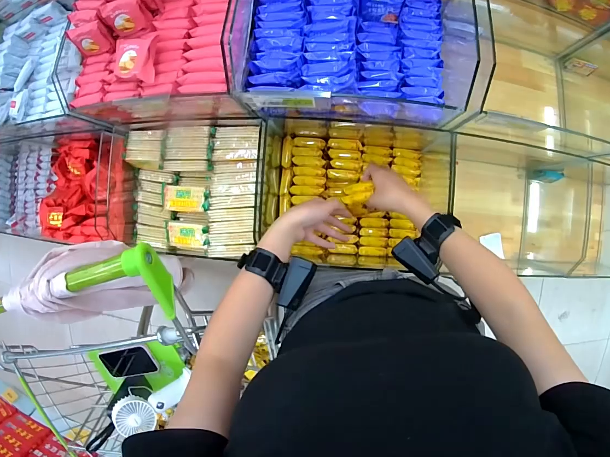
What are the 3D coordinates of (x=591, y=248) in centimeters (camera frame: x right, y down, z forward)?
(75.9, 5.4, 65.6)

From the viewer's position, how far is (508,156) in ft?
2.239

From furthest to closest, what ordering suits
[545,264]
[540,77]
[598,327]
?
[598,327] → [545,264] → [540,77]

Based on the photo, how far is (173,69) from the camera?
400 mm

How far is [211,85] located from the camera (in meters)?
0.401

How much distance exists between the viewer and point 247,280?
0.409 metres

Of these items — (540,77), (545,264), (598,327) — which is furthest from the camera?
(598,327)

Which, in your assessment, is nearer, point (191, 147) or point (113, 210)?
point (191, 147)

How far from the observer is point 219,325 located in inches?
14.49

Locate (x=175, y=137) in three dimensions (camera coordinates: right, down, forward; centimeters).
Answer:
(-23.4, -16.2, 55.6)

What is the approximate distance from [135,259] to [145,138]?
13.05 inches

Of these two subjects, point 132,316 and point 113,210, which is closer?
point 113,210

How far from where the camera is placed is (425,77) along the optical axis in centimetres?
45.3

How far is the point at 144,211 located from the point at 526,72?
0.838m

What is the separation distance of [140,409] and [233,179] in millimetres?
455

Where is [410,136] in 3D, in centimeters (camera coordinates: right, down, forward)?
(21.8, -19.5, 66.2)

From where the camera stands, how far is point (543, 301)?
1187mm

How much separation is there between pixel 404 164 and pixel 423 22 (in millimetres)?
295

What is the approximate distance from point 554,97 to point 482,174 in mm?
260

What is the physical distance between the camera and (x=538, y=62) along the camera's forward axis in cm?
51.7

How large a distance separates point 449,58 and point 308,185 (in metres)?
0.345

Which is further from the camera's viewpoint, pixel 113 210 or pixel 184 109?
pixel 113 210

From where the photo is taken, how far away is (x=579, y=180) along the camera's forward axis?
2.209 feet
